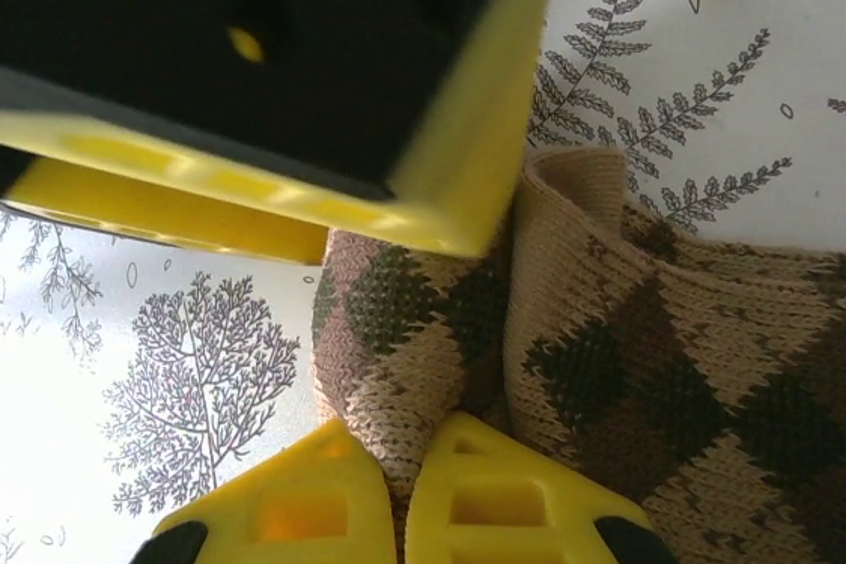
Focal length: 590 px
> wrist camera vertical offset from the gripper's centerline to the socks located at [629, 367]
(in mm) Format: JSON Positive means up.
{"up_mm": 16}
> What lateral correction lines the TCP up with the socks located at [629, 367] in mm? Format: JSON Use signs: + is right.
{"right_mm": 34}
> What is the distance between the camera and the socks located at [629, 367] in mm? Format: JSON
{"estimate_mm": 88}
